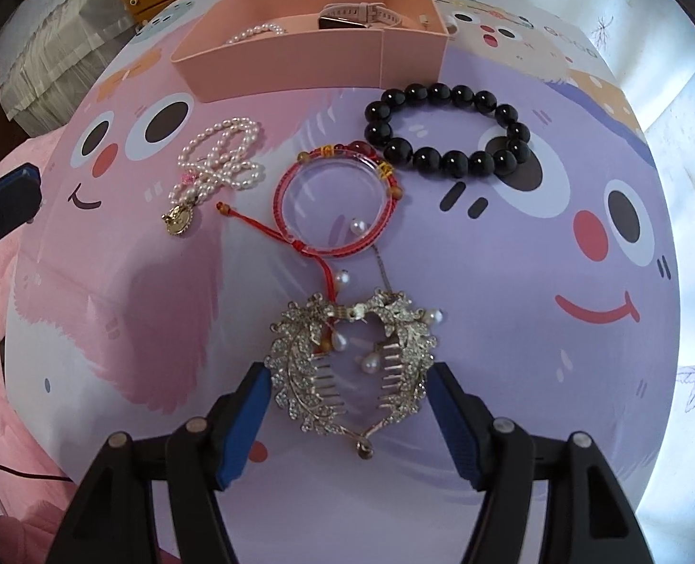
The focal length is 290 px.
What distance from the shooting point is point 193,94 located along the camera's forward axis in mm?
172

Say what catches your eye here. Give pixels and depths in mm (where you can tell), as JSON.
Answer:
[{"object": "pearl necklace", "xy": [219, 161]}, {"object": "red cord bracelet", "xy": [338, 202]}, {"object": "pink tray", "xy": [300, 66], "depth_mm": 141}, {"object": "gold rhinestone hair comb", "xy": [353, 368], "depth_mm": 127}, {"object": "black bead bracelet", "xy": [448, 130]}]

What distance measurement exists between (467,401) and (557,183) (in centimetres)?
14.7

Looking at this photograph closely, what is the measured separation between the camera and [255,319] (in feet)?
0.440

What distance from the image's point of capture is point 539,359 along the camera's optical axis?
12.2 centimetres

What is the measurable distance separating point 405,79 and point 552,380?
19.3cm

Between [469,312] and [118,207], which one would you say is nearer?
[469,312]

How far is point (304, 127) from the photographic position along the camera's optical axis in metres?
0.154

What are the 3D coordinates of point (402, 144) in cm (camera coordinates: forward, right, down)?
(13.3, 2.8, -6.9)

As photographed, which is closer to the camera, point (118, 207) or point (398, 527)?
point (398, 527)

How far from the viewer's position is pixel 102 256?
149mm

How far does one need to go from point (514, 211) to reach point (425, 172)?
2.12 inches

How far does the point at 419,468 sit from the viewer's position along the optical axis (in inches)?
4.57

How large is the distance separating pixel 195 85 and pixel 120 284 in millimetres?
143

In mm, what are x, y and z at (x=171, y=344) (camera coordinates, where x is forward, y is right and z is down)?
(134, -95, 33)

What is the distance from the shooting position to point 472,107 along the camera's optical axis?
15.2 centimetres

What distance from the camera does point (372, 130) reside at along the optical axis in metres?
0.138
